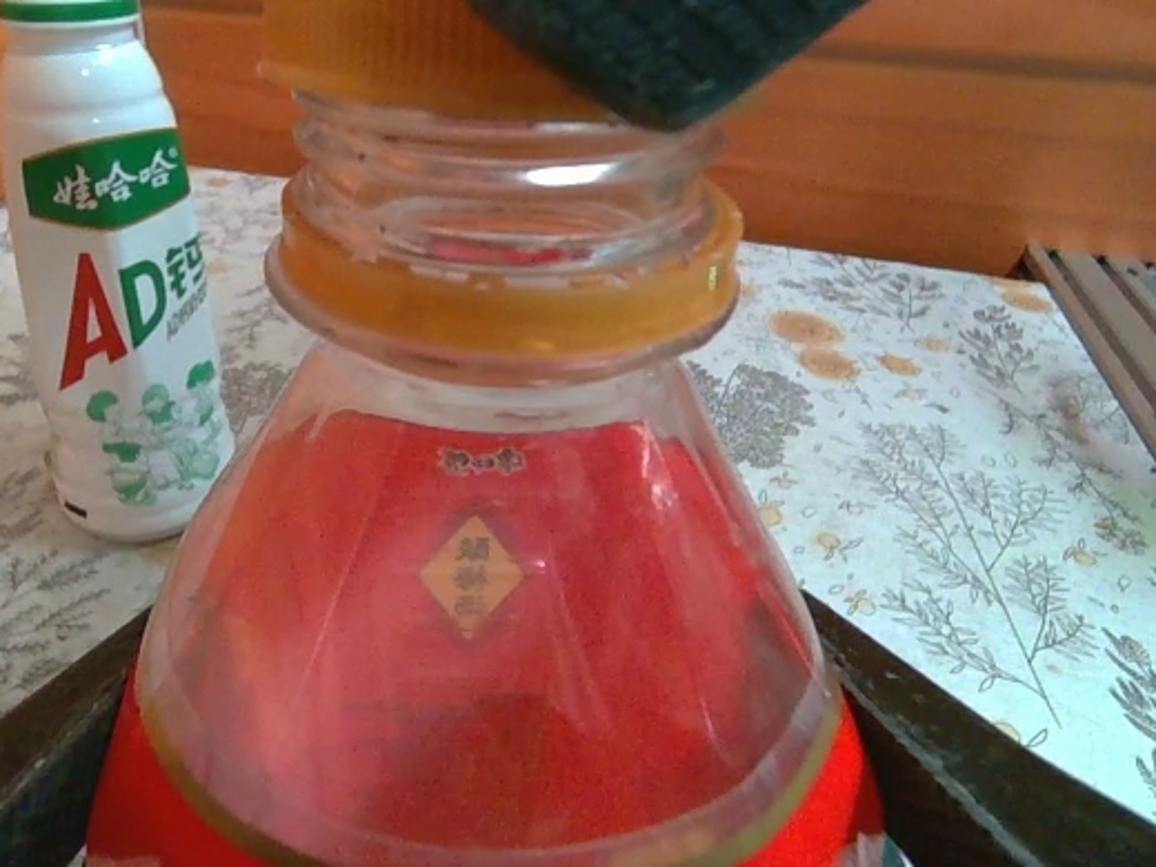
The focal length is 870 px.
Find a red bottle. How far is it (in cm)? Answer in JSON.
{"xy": [481, 612], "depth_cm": 7.1}
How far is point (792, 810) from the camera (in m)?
0.072
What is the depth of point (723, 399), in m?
0.423
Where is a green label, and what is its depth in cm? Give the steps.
Position in the image: (110, 183)
Edges: (27, 203), (185, 166)
Size in the image = sqrt((185 - 27)**2 + (203 - 166)**2) = 162 px
Physical size ~ 4.8 cm
Depth = focal length * physical size / size in the image = 870 * 4.8 / 162 = 25.8 cm
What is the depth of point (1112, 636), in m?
0.295
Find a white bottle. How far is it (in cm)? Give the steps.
Position in the image: (110, 267)
Edges: (17, 258), (196, 227)
Size in the image = sqrt((196 - 17)**2 + (258 - 227)**2) = 182 px
Physical size ~ 5.6 cm
Depth = focal length * physical size / size in the image = 870 * 5.6 / 182 = 26.8 cm
